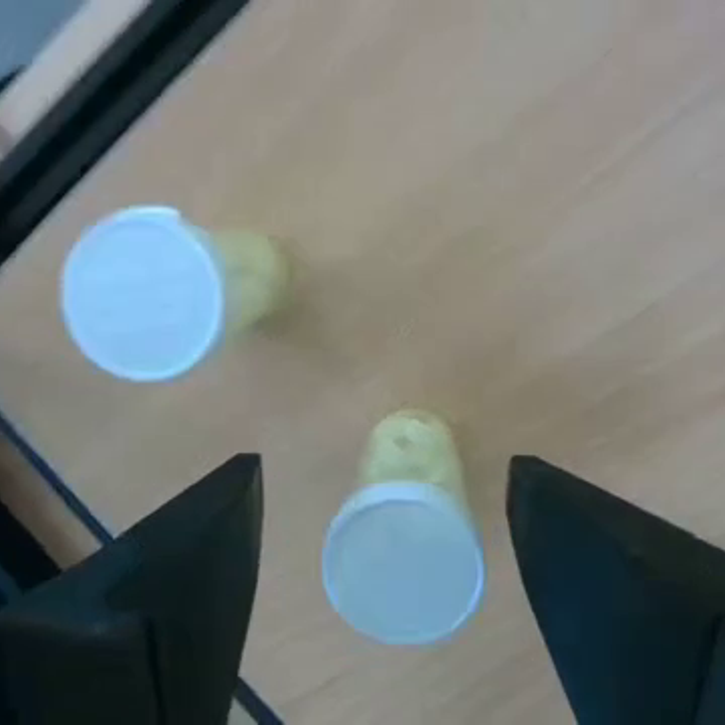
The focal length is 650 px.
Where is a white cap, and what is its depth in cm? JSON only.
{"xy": [405, 576], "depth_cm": 10.3}
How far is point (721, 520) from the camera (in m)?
0.156
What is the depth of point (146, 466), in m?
0.175
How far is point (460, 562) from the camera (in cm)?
10.1
